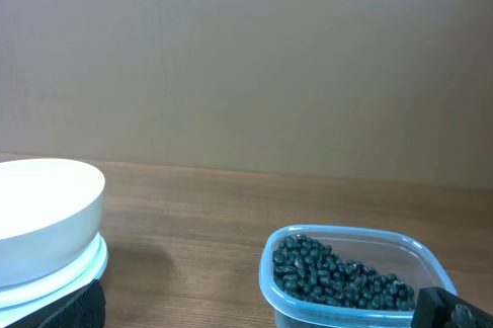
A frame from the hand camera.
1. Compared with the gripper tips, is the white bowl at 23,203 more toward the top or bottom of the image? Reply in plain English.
The white bowl at 23,203 is closer to the top edge than the gripper tips.
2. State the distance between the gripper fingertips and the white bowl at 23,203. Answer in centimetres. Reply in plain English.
The gap is 39 centimetres.
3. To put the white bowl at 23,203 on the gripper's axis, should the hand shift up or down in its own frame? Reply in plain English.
It's down in the gripper's frame.
